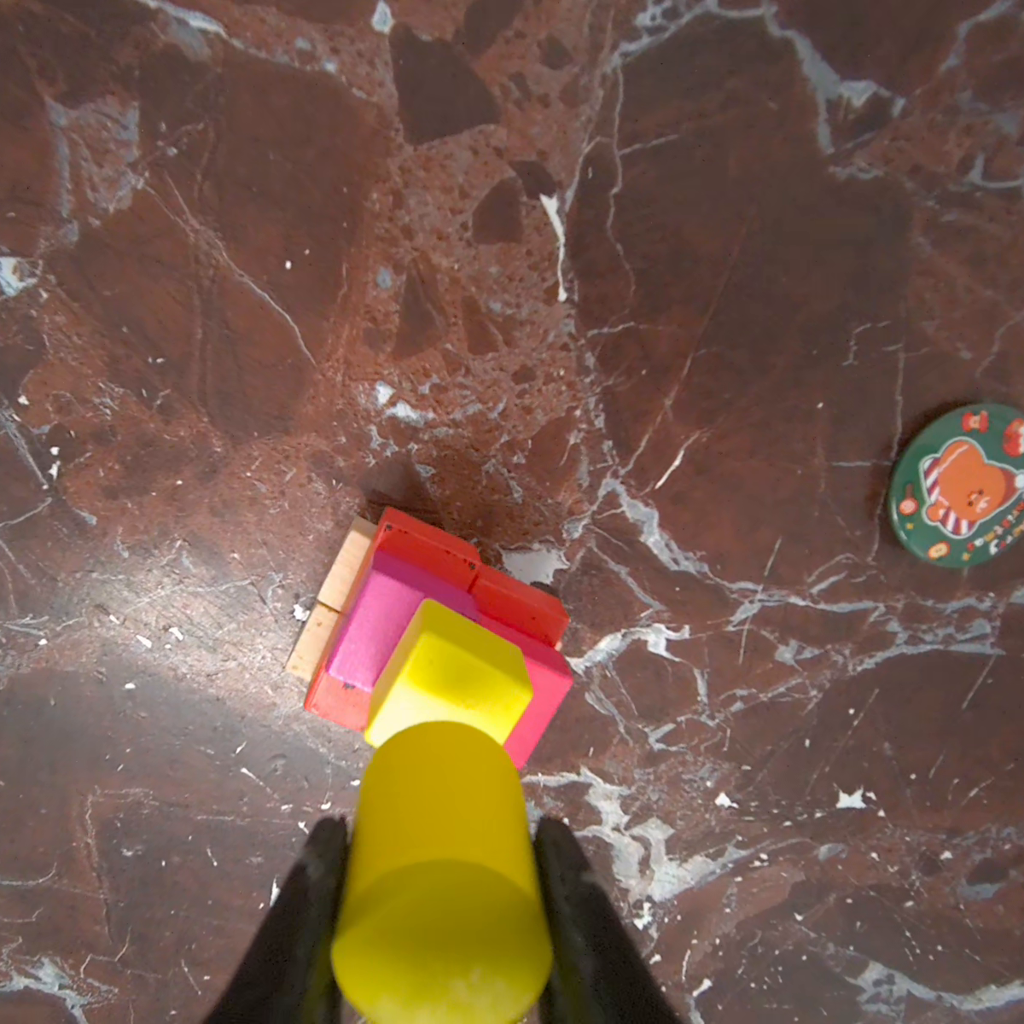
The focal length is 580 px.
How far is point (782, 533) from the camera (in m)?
0.191
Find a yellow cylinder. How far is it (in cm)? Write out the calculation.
Position in the image: (440, 954)
Opposite edges: (347, 872), (535, 872)
Apparent size = 535 - 347 = 188 px
Physical size ≈ 2.5 cm
Distance = focal length × physical size / apparent size = 580 × 2.5 / 188 = 7.7 cm
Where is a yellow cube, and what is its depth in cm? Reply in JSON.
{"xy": [457, 673], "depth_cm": 12.9}
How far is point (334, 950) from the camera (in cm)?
7.3
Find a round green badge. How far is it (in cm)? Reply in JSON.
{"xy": [975, 471], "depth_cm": 17.9}
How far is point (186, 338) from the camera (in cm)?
16.9
